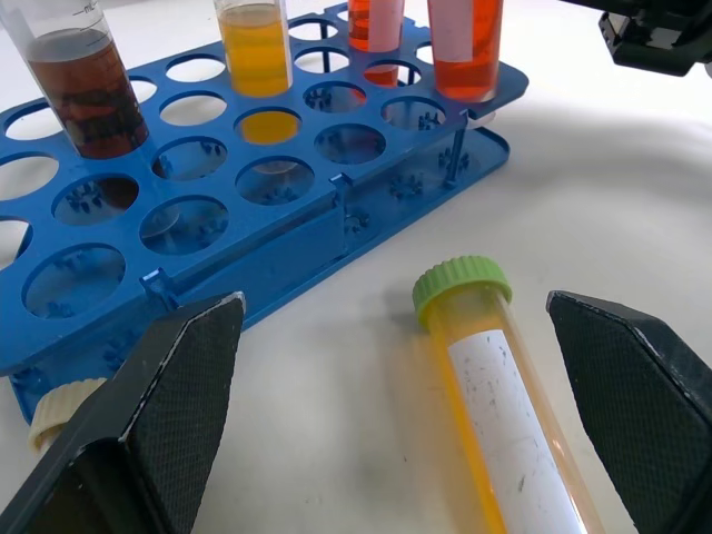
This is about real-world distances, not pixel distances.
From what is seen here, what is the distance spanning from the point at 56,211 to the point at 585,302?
174 millimetres

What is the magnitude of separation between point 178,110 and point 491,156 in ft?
0.550

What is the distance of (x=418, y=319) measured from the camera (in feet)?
0.526

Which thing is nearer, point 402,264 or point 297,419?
point 297,419

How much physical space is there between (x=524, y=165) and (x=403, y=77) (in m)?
0.080

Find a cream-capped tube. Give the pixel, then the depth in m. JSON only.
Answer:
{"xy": [51, 413], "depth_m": 0.113}

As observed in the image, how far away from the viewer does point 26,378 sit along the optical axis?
0.146 m

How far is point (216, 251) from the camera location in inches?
5.43

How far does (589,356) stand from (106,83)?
0.569 feet

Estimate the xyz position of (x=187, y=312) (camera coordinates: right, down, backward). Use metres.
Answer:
(-0.031, 0.008, -0.081)

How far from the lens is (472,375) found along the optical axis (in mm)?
137

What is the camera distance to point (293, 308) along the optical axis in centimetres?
17.9

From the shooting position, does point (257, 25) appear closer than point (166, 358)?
No

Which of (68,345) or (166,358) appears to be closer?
(166,358)

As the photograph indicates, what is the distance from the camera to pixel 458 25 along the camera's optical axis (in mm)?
175

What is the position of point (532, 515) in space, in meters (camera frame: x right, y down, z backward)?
(0.045, 0.063, -0.111)

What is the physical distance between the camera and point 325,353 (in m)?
0.165

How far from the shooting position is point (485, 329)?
5.65 inches
